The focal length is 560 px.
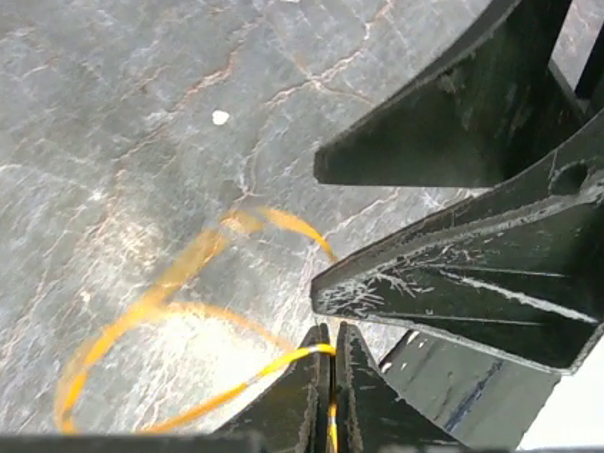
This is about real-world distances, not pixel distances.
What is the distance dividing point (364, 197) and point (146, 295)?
0.405 feet

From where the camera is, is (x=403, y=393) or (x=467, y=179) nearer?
(x=467, y=179)

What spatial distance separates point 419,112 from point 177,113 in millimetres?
110

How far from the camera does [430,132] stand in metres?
0.20

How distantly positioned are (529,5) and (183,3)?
0.15 metres

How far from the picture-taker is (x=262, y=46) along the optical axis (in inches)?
10.89

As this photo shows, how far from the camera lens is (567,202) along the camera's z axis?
0.407ft

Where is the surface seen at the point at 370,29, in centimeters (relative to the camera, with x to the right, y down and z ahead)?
(3.8, -10.7, 31.0)

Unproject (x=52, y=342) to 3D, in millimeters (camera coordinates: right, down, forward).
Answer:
(-97, 45, 221)

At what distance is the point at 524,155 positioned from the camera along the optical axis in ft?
0.68

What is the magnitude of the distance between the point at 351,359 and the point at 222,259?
0.491 ft

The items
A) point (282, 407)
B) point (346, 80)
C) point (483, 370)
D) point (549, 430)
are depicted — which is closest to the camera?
point (282, 407)

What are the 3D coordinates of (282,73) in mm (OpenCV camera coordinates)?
(-9, -74, 281)

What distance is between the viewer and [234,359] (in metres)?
0.26

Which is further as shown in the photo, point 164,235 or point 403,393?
point 403,393

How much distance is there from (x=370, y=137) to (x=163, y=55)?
10.5 centimetres

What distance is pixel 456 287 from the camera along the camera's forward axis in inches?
6.08

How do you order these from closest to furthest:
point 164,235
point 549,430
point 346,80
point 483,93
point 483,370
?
point 483,93, point 164,235, point 346,80, point 483,370, point 549,430

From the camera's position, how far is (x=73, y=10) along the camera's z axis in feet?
0.78

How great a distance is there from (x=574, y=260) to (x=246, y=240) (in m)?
0.15

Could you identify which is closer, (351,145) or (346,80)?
(351,145)

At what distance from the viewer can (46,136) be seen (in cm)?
22.7

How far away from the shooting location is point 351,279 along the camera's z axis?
0.16m
